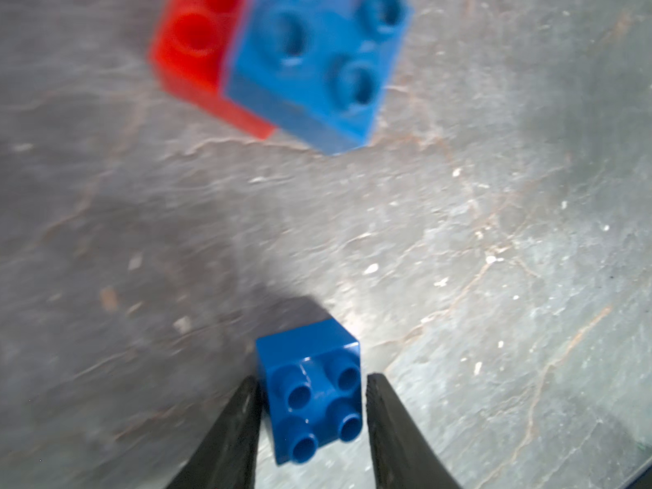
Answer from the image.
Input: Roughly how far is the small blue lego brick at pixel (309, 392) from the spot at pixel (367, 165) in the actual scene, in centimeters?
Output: 7.6 cm
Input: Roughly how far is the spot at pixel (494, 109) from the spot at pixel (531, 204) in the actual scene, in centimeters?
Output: 5.4 cm
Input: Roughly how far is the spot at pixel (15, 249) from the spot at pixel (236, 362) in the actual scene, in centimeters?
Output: 6.7 cm
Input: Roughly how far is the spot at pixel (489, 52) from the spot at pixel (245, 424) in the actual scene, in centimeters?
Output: 16.6 cm
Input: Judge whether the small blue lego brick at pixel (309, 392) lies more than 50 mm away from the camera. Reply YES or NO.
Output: YES
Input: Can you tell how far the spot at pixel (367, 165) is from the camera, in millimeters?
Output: 106 mm
